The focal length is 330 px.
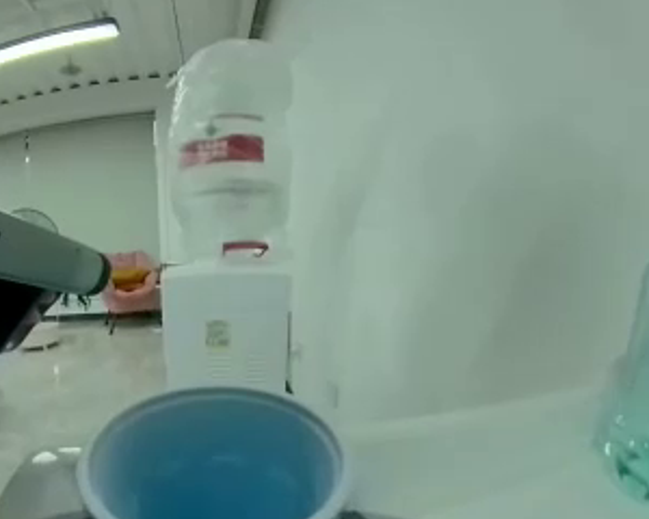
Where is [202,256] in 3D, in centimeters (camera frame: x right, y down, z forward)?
(-27.1, -1.5, 71.4)

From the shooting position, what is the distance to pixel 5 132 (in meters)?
2.94

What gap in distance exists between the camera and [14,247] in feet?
0.36

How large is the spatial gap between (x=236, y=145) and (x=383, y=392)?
2.224ft

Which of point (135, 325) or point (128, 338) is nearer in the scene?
point (128, 338)

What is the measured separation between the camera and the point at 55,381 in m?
1.62

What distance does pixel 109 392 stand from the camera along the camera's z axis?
1.61m

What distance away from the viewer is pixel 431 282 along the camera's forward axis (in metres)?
0.69

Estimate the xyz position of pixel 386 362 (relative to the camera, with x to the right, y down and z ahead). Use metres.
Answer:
(0.164, 0.252, 0.829)

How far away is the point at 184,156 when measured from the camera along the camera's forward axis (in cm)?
68.9

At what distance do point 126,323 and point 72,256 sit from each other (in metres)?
3.72

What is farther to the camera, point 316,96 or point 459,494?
point 316,96

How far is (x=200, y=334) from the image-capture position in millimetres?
640

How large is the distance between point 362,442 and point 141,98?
175.53 inches

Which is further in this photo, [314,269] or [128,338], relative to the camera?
[128,338]

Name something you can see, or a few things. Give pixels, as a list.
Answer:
- blue cup (217, 494)

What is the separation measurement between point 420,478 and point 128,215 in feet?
13.68

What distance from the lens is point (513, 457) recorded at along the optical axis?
190 millimetres
